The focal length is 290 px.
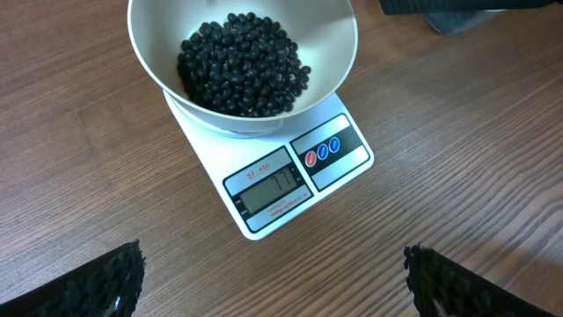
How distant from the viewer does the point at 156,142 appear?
0.274m

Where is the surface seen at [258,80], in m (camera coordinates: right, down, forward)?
(-0.022, -0.069, 0.250)

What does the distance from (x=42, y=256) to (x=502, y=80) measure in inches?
21.26

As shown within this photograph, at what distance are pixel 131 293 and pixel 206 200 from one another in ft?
0.591

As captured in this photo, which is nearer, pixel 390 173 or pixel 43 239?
pixel 43 239

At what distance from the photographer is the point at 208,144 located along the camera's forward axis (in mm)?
262

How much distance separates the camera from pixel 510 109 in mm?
361

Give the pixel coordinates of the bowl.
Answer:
[150, 53]

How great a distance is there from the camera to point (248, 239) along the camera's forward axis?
0.868 ft

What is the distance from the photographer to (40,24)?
0.945 ft

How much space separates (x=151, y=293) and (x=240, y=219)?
0.096 metres

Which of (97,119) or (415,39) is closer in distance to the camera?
(97,119)

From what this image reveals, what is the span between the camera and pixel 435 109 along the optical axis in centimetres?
34.1

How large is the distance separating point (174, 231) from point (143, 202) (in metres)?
0.039

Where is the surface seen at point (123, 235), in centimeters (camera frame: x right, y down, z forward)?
(-13.9, 6.6, 24.8)

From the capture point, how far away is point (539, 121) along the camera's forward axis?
364 mm

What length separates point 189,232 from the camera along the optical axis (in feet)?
0.844

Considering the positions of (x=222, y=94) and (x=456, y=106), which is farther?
(x=456, y=106)
